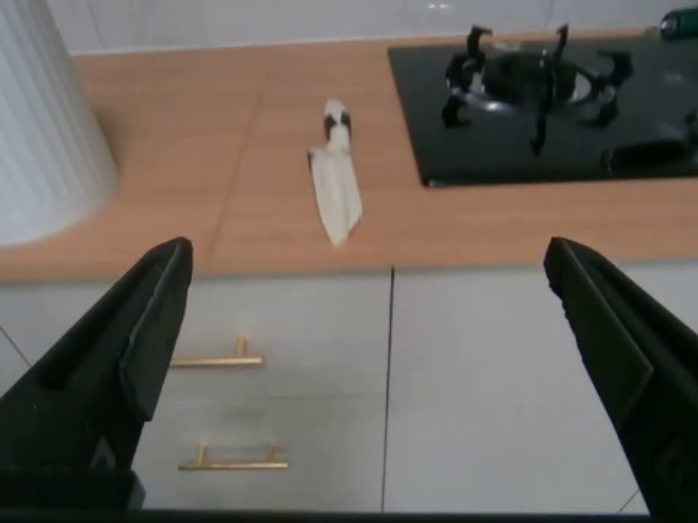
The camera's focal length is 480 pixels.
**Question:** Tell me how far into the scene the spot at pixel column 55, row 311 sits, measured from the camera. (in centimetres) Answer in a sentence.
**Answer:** Relative to the camera, the spot at pixel column 55, row 311 sits at a depth of 42.8 centimetres.

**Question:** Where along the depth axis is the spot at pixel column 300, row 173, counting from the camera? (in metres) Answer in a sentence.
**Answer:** The distance from the camera to the spot at pixel column 300, row 173 is 0.482 metres.

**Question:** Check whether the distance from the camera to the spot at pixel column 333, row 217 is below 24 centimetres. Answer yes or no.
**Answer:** no

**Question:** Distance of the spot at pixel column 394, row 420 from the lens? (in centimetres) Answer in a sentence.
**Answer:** Relative to the camera, the spot at pixel column 394, row 420 sits at a depth of 61.0 centimetres.

